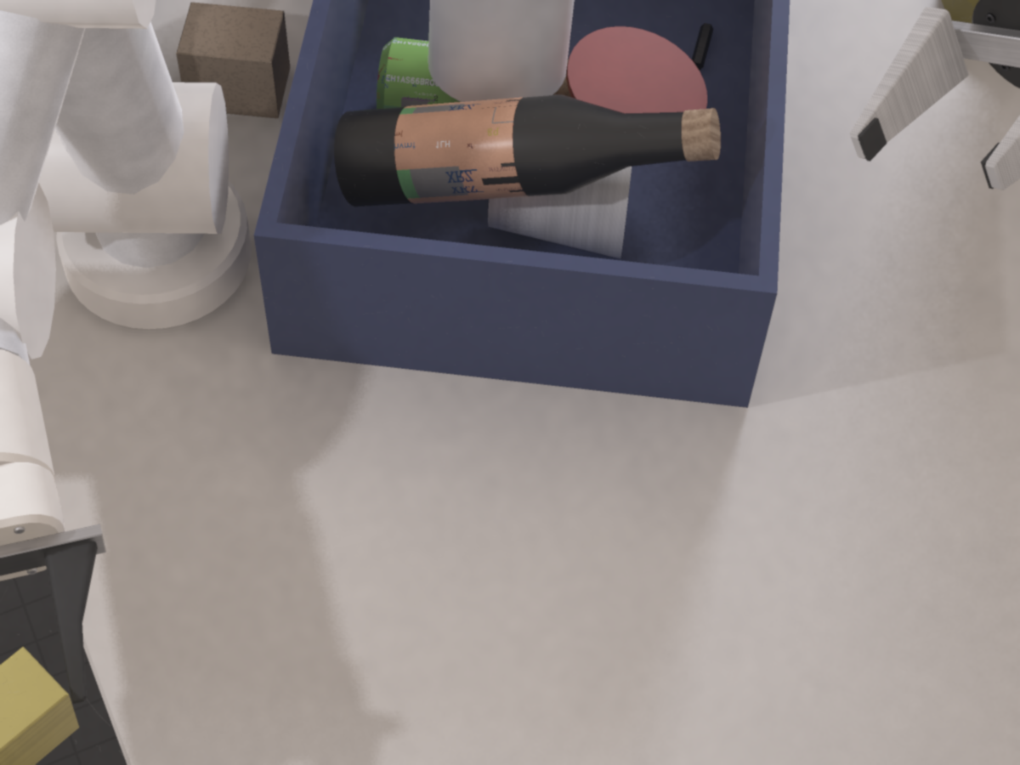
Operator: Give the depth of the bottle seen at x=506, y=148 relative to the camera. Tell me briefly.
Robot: About 41.6 inches.
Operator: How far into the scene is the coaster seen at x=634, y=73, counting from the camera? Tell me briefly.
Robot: Approximately 45.4 inches.
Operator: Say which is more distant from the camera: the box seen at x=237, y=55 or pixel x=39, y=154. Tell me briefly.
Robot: The box seen at x=237, y=55 is further away.
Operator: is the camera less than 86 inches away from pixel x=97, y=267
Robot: yes
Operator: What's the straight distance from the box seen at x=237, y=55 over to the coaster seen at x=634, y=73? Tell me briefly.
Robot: About 10.4 inches apart.
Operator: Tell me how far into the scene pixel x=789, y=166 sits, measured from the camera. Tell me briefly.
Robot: I'd estimate 47.8 inches.
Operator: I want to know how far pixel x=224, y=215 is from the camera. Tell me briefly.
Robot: I'd say 43.5 inches.
